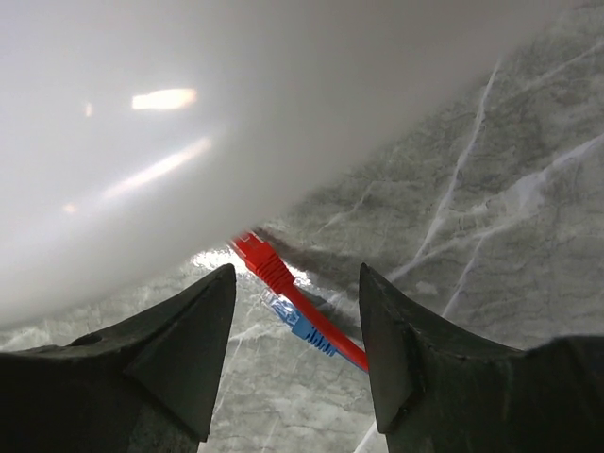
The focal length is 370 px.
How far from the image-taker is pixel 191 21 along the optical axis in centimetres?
16.9

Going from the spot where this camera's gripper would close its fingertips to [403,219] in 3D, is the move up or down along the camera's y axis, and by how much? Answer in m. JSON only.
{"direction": "up", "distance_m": 0.021}

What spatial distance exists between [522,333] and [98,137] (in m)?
0.227

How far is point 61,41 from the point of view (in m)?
0.193

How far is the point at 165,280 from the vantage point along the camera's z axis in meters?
0.205

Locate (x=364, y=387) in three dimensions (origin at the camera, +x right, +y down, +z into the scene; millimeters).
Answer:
(27, 79, 180)

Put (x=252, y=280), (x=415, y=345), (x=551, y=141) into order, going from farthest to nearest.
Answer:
1. (x=252, y=280)
2. (x=551, y=141)
3. (x=415, y=345)

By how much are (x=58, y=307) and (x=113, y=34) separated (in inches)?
6.68

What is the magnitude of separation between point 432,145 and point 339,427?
14.6 cm

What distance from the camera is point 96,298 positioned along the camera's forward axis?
0.225m

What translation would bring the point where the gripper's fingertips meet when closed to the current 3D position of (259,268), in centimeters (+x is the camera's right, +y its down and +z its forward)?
(-1.7, 0.1, 1.7)

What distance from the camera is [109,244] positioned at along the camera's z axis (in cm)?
21.2

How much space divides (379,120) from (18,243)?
0.238 meters

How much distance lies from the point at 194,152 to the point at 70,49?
0.090m

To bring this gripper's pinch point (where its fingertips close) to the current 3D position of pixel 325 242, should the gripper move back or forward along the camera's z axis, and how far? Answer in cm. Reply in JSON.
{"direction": "forward", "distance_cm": 2.2}

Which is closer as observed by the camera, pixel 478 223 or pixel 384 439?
pixel 384 439

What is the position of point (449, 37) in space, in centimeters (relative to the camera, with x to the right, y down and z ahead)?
(5.3, -7.1, 13.9)

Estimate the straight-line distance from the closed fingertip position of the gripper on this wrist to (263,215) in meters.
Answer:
0.040

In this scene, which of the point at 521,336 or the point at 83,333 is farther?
the point at 83,333

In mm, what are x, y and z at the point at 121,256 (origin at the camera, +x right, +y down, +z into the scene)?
(-107, 18, 211)

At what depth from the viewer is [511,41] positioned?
0.133 metres

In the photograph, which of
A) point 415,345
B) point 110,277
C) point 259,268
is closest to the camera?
point 415,345

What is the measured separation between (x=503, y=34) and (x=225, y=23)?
114 mm

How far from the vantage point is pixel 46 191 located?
219 mm

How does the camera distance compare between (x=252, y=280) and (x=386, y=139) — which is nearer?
(x=386, y=139)

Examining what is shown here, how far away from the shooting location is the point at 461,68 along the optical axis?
14.0 centimetres

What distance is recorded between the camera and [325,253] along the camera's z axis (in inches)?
6.79
